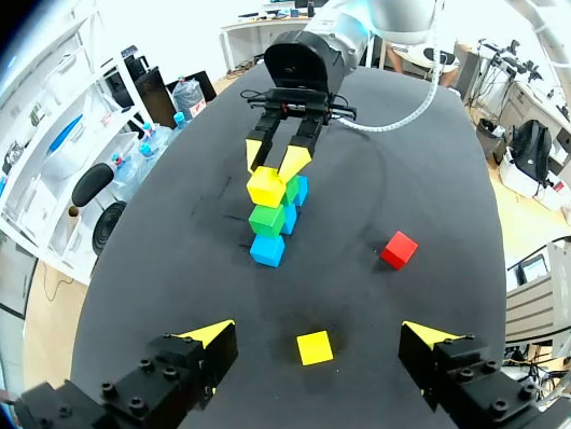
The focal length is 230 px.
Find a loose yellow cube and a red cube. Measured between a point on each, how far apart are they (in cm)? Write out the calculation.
Loose yellow cube: pixel (314, 346), depth: about 20.9 cm
Red cube: pixel (398, 249), depth: about 25.4 cm
Offset across the image: about 13.6 cm
Depth offset = 25.4 - 20.9 = 4.5 cm
Distance = sqrt(offset across the image^2 + depth offset^2) = sqrt(13.6^2 + 4.5^2) = 14.3 cm
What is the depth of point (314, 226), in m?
0.302
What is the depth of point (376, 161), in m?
0.356
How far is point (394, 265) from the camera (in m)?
0.269
